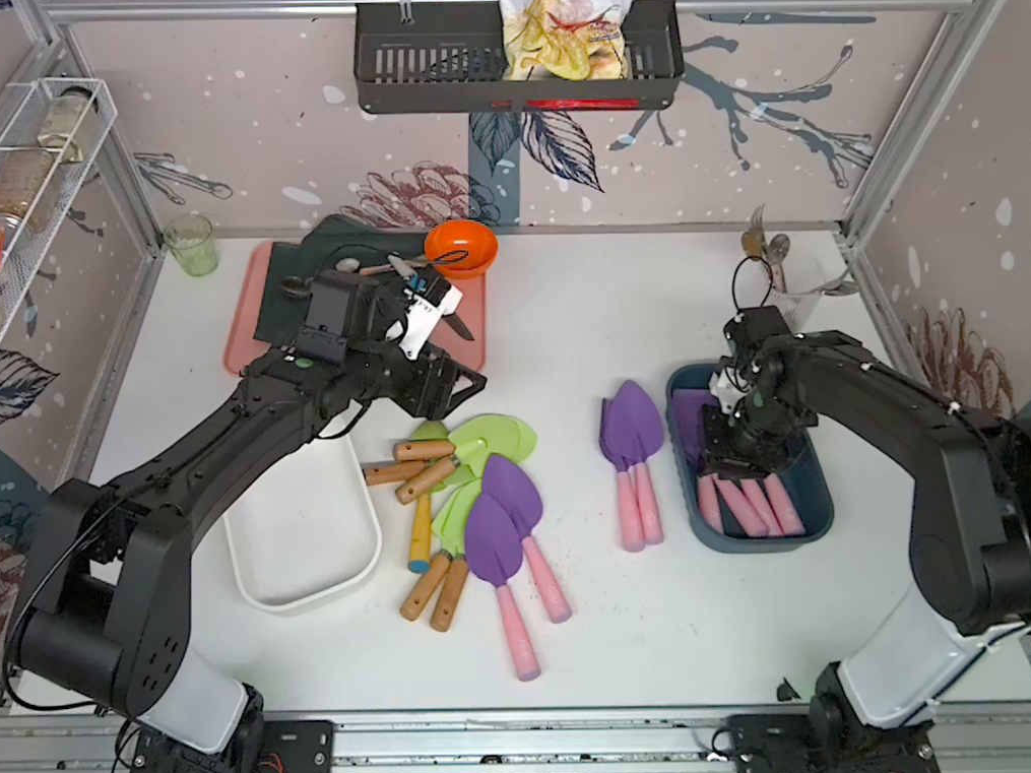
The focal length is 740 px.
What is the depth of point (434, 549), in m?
0.886
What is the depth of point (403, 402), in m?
0.783
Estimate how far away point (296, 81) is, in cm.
107.5
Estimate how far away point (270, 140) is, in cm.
116.1
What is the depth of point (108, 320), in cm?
115.6
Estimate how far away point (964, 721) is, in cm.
78.0
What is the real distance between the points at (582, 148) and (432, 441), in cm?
53.3
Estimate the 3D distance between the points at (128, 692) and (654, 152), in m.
1.017
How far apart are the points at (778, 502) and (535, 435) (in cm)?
31.0
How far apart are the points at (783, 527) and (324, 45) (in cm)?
86.8
